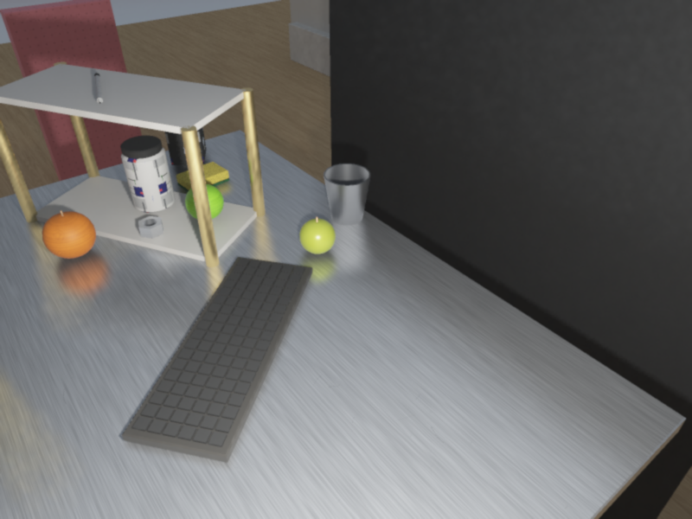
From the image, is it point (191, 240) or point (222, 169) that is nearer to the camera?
point (191, 240)

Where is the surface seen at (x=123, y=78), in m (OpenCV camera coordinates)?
(-0.386, -0.314, 0.947)

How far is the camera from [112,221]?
3.288ft

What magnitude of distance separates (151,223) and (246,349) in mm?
372

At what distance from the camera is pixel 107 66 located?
2.39m

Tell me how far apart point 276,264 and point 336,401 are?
284mm

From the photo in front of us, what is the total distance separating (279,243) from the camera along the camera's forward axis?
967 millimetres

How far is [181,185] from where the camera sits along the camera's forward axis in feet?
3.68

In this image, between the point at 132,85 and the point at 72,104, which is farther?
the point at 132,85

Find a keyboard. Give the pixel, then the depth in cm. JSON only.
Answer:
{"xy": [221, 362], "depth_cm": 71.8}

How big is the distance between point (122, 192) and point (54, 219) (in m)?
0.21

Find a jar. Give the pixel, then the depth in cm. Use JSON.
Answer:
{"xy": [147, 173], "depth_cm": 97.4}

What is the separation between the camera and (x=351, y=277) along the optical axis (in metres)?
0.89

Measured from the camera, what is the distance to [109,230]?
979 millimetres

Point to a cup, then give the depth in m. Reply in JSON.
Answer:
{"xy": [347, 196], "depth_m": 0.967}

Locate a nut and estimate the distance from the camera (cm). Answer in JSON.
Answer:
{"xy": [150, 227], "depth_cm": 95.2}

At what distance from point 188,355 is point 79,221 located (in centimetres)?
34.2

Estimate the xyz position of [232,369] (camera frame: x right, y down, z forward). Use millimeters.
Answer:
(-147, 143, 708)

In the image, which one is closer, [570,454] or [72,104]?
[570,454]

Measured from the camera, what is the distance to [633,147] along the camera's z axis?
89.2cm

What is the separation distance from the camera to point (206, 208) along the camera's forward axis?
0.85 m
